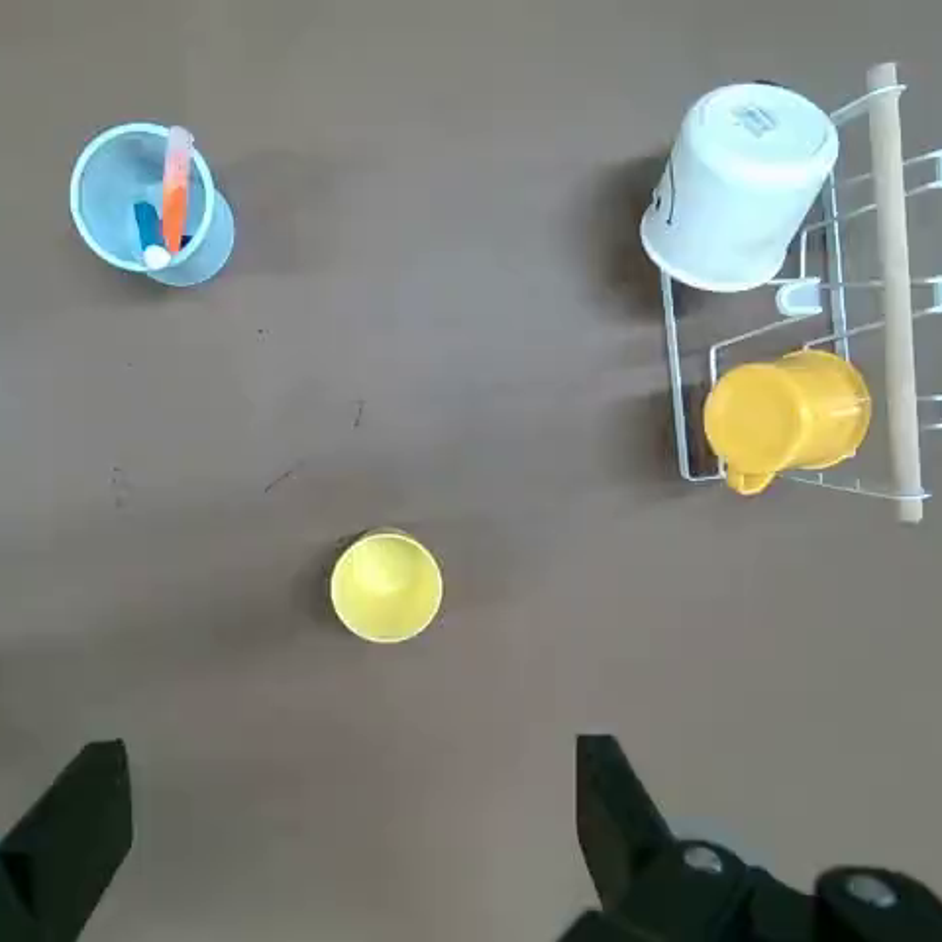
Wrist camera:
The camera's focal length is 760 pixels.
You point straight at the yellow IKEA cup at (787, 413) after moving 8.9 inches to the right and 2.3 inches up.
In the pointing direction, the distance still to close between the jaws and the yellow IKEA cup at (787, 413) is 11.1 inches.
